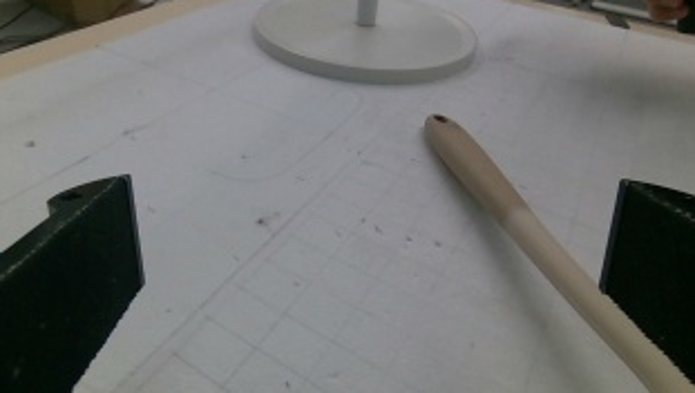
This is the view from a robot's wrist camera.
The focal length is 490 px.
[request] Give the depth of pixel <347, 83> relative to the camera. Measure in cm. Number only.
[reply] 37.3
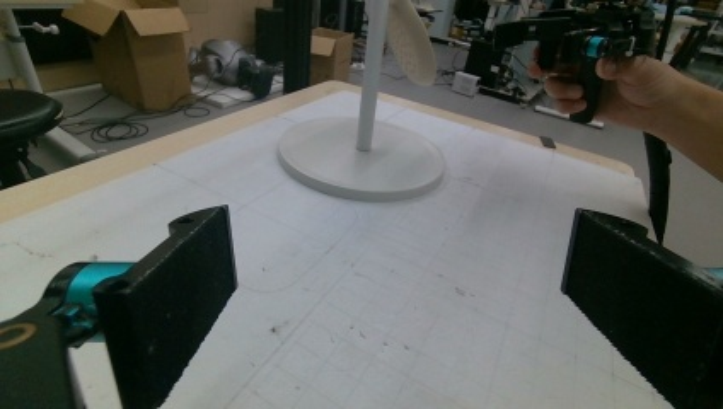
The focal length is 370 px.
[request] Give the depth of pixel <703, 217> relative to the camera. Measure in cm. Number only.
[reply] 179.0
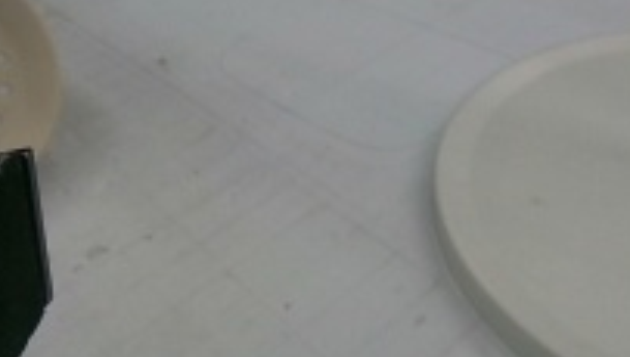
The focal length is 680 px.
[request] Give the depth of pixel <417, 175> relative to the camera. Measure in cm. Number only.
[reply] 27.2
